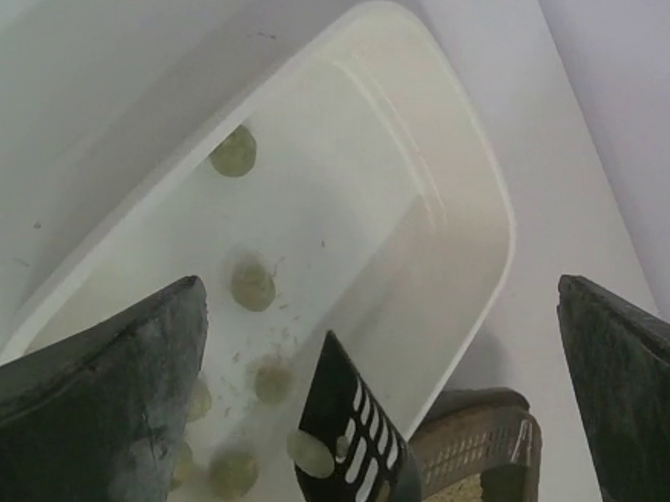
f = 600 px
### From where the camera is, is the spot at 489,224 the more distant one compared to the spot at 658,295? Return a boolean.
false

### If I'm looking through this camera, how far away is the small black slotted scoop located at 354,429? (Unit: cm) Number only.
31.7

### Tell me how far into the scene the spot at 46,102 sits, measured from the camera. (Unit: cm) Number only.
34.0

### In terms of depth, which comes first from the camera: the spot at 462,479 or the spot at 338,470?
spot at 338,470

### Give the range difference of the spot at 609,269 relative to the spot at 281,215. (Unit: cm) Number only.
35.1

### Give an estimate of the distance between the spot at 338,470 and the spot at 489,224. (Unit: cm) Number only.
26.9

